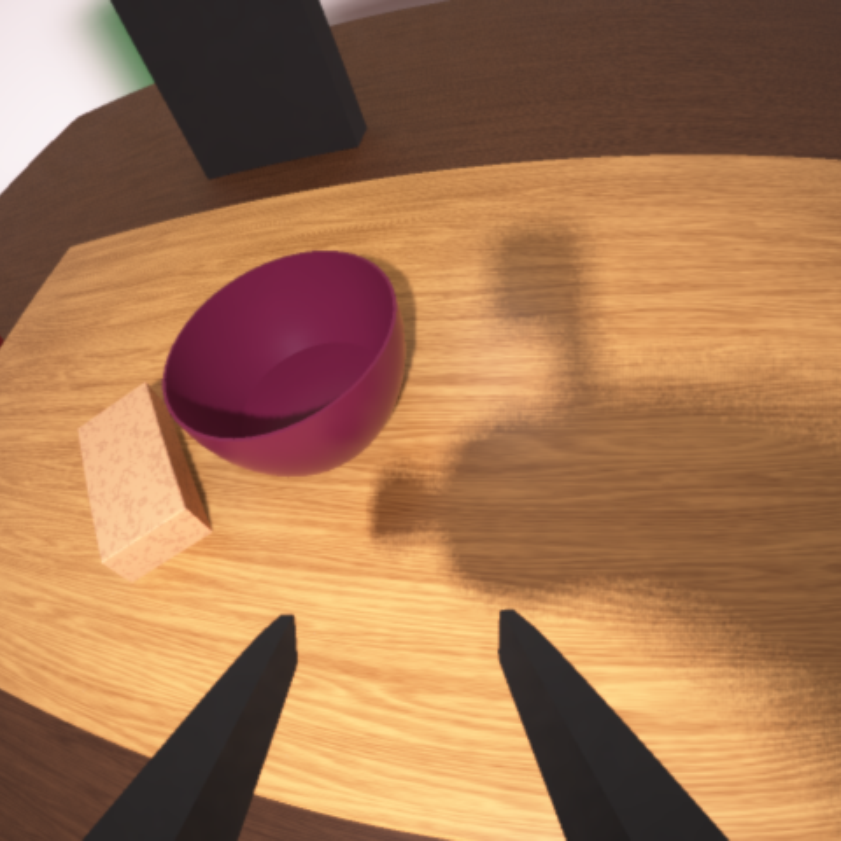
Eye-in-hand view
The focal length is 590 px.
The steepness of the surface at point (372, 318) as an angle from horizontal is 69°.
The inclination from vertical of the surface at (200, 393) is 15°.
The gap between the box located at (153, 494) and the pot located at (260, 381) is 2.8 centimetres.
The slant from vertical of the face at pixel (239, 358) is 22°.
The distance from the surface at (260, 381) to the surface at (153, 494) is 12.1 centimetres.
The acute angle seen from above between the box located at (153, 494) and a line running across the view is 59°.
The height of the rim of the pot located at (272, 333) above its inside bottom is 7.0 centimetres.
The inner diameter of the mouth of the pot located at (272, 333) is 15.1 centimetres.
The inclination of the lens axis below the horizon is 52°.
